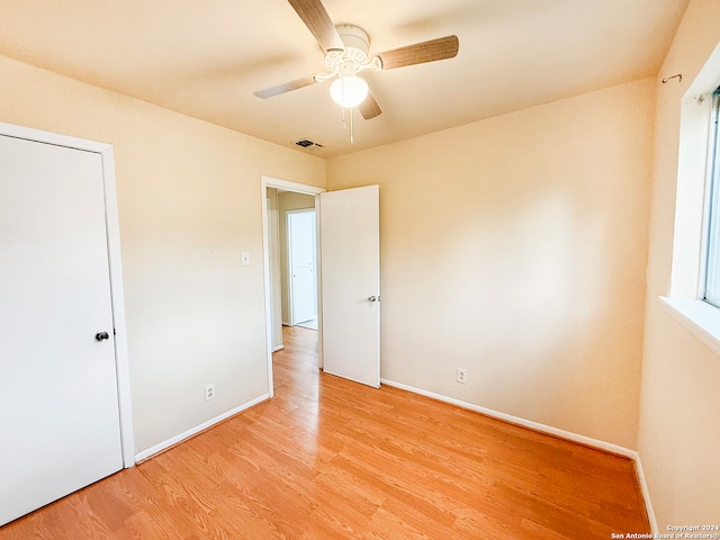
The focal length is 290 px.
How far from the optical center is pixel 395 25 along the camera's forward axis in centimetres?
126

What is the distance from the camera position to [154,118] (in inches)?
76.5

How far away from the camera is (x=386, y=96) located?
186 cm

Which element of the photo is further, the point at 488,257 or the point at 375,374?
the point at 375,374

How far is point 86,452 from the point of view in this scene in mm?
1694

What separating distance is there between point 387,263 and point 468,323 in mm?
932

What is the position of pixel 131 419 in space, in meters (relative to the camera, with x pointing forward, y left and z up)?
(1.87, 1.49, -0.97)

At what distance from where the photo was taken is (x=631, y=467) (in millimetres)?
1780

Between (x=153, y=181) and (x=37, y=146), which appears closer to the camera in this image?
(x=37, y=146)

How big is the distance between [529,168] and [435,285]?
3.75ft

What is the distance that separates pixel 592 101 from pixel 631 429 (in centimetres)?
212

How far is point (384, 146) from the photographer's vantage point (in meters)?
2.80

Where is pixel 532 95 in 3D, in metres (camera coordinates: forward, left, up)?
(1.87, -1.13, 1.14)

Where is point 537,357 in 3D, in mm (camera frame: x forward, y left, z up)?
(2133, -1317, -648)

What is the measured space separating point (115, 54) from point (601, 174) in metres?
2.84

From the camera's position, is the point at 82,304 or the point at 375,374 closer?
the point at 82,304

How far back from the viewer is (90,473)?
1707mm

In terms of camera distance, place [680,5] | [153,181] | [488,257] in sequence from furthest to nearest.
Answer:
[488,257] → [153,181] → [680,5]

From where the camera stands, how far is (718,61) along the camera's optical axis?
101 centimetres

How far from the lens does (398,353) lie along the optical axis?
286cm

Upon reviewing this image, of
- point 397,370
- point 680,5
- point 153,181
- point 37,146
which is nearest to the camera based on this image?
point 680,5

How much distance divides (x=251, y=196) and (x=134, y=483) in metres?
2.13

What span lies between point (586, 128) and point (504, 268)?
1.04 m
